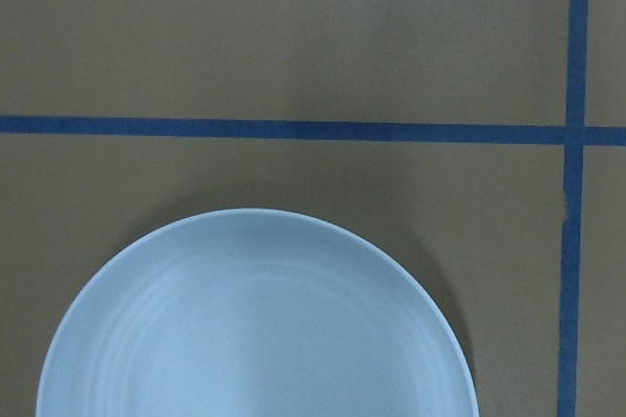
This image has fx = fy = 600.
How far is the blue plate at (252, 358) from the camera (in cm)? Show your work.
Physical size ~ 21.8 cm
Edge pixels: (47, 356), (461, 356)
Size in the image = 461 - 47 = 414 px
Depth = focal length * physical size / size in the image = 600 * 21.8 / 414 = 31.6 cm
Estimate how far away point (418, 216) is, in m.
0.329
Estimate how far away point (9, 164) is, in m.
0.341
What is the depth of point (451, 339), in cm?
30.4
